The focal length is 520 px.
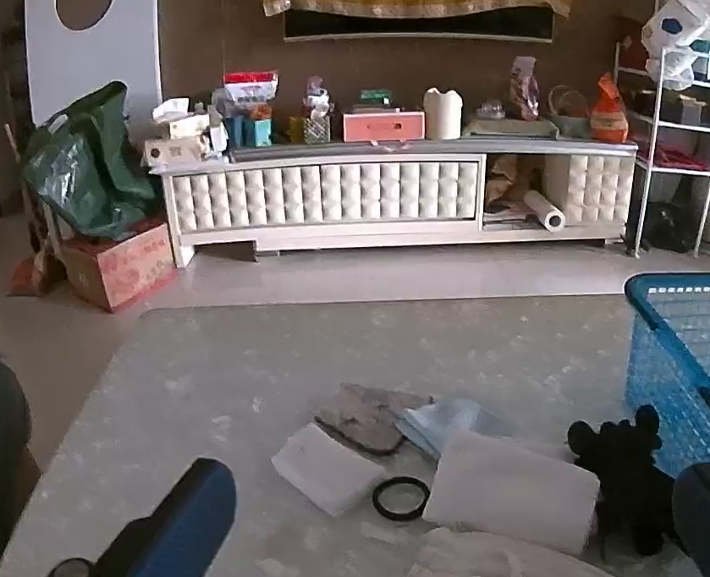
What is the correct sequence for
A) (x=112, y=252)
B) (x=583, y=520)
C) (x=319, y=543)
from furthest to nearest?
(x=112, y=252) → (x=319, y=543) → (x=583, y=520)

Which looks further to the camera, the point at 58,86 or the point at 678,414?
the point at 58,86

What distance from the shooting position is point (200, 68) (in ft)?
6.228

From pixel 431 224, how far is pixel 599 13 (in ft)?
3.644

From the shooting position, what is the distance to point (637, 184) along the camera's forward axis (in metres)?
1.716

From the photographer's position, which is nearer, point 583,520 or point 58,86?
point 583,520

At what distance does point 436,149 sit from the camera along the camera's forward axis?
165.6cm

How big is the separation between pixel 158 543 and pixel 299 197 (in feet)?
5.677

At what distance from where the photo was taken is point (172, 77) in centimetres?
191.9

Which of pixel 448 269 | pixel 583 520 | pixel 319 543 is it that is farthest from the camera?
pixel 448 269

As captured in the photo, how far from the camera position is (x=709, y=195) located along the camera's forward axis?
1.625 meters

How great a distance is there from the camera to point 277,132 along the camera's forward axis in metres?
1.731

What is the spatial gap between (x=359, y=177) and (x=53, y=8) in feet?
5.274

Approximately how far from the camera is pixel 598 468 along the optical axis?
1.136 feet

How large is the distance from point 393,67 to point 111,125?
40.92 inches

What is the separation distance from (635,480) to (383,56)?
1.820 metres

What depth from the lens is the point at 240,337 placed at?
635 mm

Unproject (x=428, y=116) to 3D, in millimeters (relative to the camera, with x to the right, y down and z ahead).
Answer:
(228, -569, 1632)

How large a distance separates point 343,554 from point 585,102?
1.896m

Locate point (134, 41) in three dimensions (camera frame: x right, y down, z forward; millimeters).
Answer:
(-943, -1001, 1822)

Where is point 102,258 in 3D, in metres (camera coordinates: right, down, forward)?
(-0.821, -0.101, 1.533)

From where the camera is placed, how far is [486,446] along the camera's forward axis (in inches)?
14.68

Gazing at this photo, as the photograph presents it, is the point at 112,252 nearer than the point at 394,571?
No
